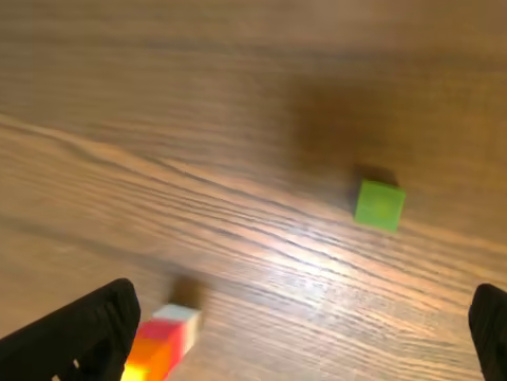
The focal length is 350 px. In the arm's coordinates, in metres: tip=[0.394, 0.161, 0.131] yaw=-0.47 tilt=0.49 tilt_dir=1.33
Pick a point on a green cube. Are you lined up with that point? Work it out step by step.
Green cube: at (378, 204)
Spot straight below the gripper: (328, 234)
Offset right in the image ≈ 0.031 m
Offset up in the image ≈ 0.023 m
Image right, in the arm's axes = (cos(yaw), sin(yaw)) = (cos(-0.47), sin(-0.47)) = (0.892, -0.453)
Image up, in the arm's axes = (-sin(yaw), cos(yaw)) = (0.453, 0.892)
Move = offset right × image right + offset up × image up = 0.031 × (0.892, -0.453) + 0.023 × (0.453, 0.892) = (0.038, 0.006) m
New position = tip + move = (0.394, 0.161) + (0.038, 0.006) = (0.432, 0.167) m
Length of the move = √(0.038² + 0.006²) = 0.038 m
Lined up (within 0.02 m)? 0.038 ≥ 0.02, so no
